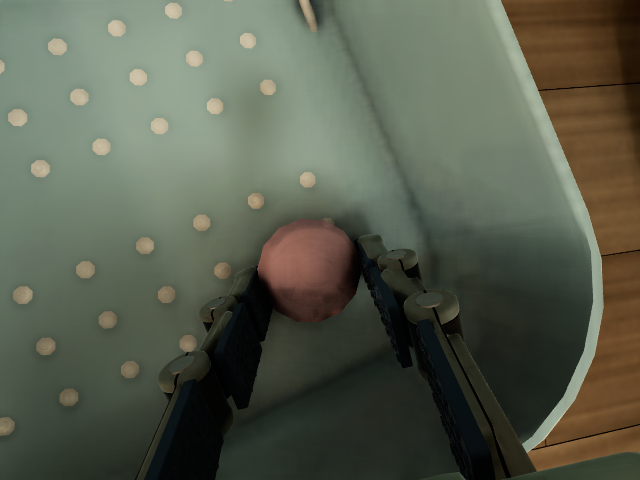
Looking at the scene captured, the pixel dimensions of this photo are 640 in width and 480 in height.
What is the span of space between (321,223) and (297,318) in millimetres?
46

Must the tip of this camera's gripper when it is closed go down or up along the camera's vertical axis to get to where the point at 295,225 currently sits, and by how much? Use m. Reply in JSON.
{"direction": "up", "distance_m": 0.030}

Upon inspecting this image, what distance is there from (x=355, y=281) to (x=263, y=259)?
4.5 cm

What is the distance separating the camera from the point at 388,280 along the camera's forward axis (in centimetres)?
13.0

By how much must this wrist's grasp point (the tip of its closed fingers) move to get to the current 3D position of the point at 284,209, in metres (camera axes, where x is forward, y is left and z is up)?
(0.047, 0.018, 0.042)

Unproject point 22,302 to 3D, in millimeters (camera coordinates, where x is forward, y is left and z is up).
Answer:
(194, 158, -33)

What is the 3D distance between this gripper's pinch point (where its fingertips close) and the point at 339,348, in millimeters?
65

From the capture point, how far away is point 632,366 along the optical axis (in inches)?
11.25

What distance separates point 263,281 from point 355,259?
0.045 m

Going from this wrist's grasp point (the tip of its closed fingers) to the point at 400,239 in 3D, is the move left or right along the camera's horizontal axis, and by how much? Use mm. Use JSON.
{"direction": "right", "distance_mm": 53}

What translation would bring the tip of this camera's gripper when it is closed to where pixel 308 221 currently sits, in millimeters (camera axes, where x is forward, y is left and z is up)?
(9, 3, 33)

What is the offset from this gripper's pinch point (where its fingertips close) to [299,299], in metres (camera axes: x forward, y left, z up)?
(-0.008, 0.006, -0.003)

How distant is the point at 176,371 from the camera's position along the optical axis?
0.110 metres

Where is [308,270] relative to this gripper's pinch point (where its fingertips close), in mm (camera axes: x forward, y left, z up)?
(-11, 2, 10)

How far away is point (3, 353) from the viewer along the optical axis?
0.192 metres

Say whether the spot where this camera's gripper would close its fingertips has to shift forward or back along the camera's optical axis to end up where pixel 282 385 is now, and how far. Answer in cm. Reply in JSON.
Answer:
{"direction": "forward", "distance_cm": 4.3}

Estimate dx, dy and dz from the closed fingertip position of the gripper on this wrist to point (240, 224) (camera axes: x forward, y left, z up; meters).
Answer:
(0.043, 0.043, 0.033)

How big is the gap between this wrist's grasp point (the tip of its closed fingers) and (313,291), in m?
0.011

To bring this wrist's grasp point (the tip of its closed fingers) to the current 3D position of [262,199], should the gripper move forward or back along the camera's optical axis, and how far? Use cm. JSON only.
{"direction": "forward", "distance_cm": 4.5}

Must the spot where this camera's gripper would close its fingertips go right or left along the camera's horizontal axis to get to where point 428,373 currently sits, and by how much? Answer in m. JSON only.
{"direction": "right", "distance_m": 0.033}
